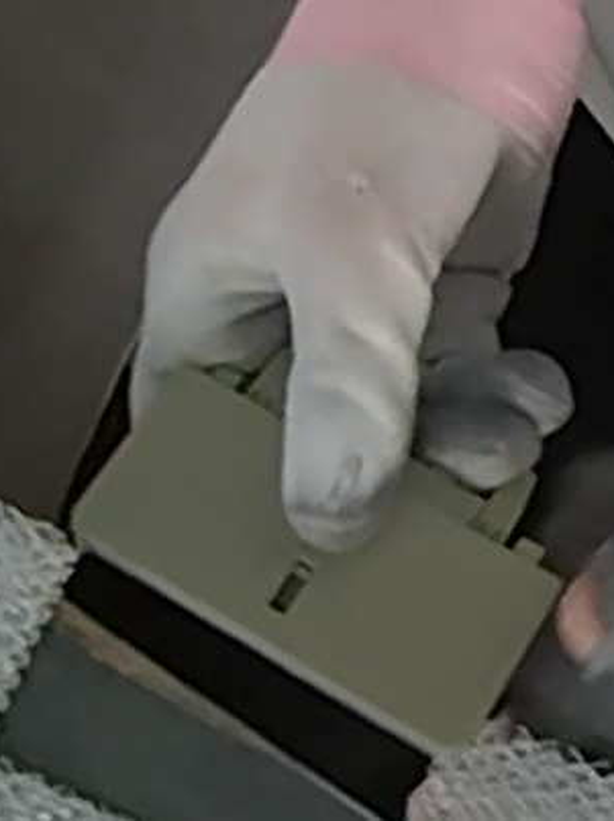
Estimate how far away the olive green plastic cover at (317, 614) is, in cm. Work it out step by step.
Edges: (147, 418), (529, 646)
Actual size ≈ 8.5 cm
Size in pixels = √((529 − 147)² + (646 − 418)²) = 445 px
Focal length ≈ 1480 px
Depth = focal length × actual size / size in pixels = 1480 × 8.5 / 445 = 28.3 cm
